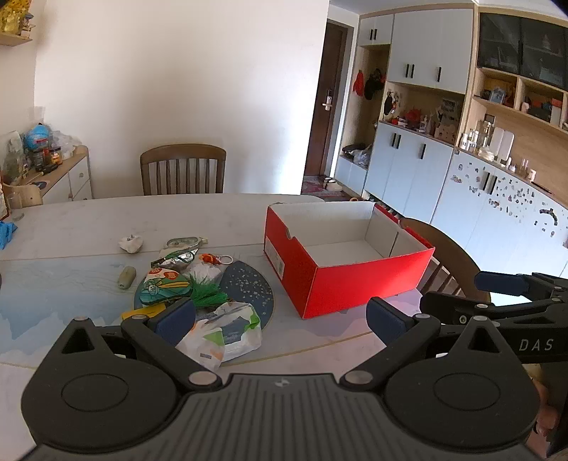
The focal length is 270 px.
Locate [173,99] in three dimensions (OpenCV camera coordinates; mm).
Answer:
(-546, -696, 1127)

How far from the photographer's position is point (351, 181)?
9.951 ft

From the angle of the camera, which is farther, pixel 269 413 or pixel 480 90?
pixel 480 90

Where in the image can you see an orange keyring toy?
(211,259)

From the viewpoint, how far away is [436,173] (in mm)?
2036

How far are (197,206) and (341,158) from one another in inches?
105.18

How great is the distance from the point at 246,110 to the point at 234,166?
0.310m

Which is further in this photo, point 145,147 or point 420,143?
point 420,143

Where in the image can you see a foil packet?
(176,259)

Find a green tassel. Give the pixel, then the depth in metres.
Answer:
[206, 287], 0.412 metres

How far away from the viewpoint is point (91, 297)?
0.377m

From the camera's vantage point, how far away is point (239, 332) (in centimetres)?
32.4

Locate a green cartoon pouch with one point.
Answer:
(163, 285)

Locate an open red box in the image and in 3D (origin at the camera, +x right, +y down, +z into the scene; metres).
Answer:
[355,284], at (0.116, 0.073, 0.408)

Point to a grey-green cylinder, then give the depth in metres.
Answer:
[127, 277], 0.425 metres

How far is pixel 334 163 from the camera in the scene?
3076 millimetres

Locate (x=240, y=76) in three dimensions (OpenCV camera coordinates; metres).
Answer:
(-0.209, -0.810, 1.145)

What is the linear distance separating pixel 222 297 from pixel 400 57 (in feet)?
8.690

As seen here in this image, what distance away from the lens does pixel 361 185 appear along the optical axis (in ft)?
9.482

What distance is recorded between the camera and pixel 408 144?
2.262 m

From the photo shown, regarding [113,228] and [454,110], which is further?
[454,110]

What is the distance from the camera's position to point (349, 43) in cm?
225.5

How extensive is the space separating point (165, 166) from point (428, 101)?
2389mm
